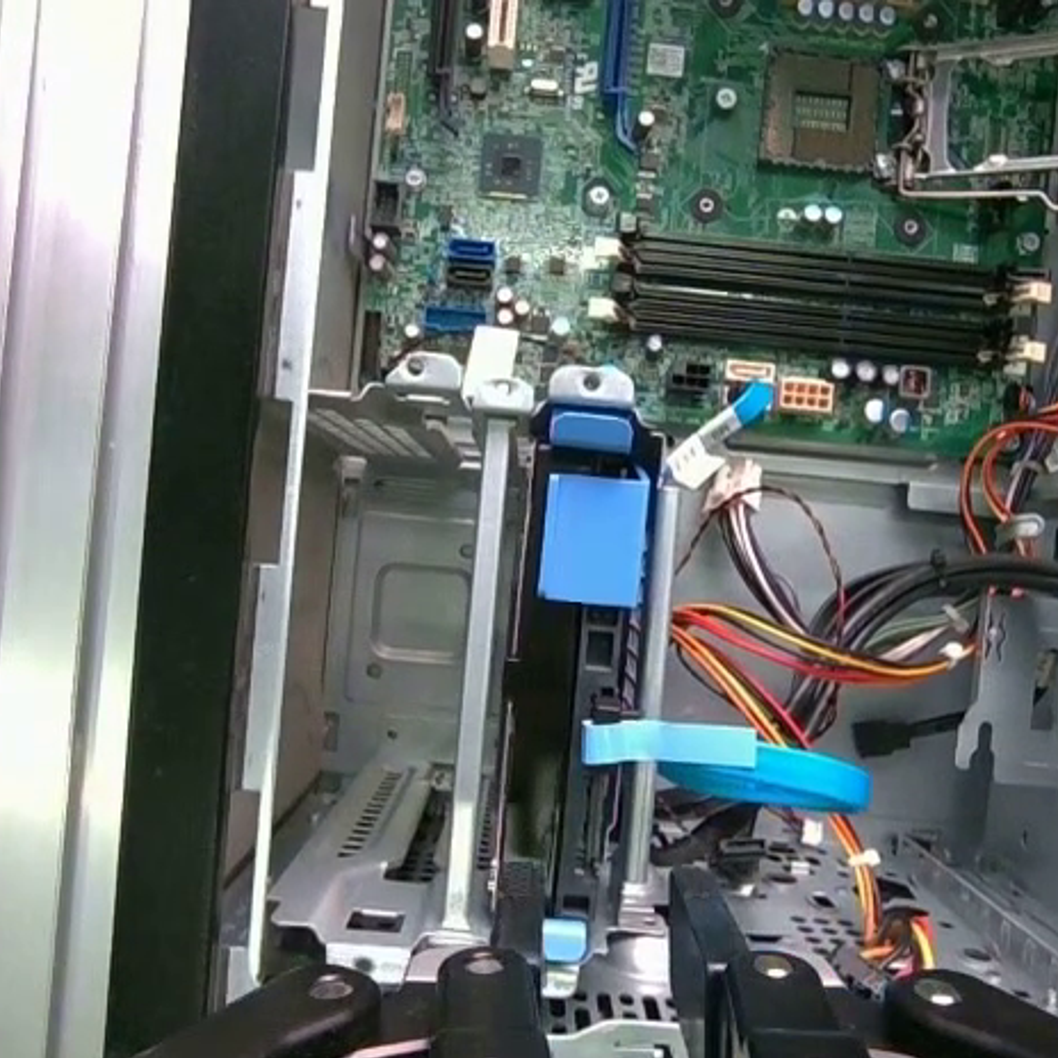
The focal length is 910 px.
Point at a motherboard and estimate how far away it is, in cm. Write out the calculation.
Pixel: (644, 183)
Edges: (374, 189), (1043, 233)
Apparent size = √((1043 − 374)² + (233 − 189)²) = 670 px
Real size ≈ 24.1 cm
Depth = focal length × real size ÷ apparent size = 910 × 24.1 ÷ 670 = 32.7 cm
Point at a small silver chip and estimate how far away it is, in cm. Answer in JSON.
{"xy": [664, 58], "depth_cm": 32.2}
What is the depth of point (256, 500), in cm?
17.0
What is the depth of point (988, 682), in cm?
28.6
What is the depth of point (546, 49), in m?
0.321
